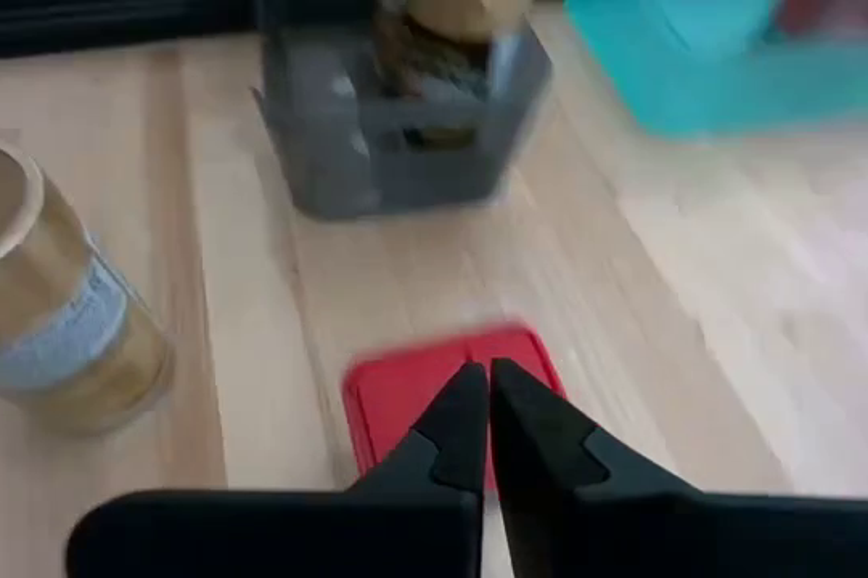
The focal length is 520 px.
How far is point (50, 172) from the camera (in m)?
0.287
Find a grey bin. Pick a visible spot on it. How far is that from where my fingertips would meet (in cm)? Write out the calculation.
Where the fingertips would meet: pixel (489, 380), depth ≈ 10.9 cm
Grey bin: pixel (357, 174), depth ≈ 25.8 cm
Ahead = object depth - fingertip depth = 25.8 - 10.9 = 14.9 cm
Right of the fingertips ≈ -5.1 cm
Down from the fingertips ≈ -7.6 cm
Total distance = √(ahead² + right² + down²) = √(14.9² + (-5.1)² + (-7.6)²) = 17.5 cm
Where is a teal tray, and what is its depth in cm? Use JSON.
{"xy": [732, 82], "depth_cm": 31.2}
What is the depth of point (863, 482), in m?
0.232
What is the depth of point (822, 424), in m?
0.245
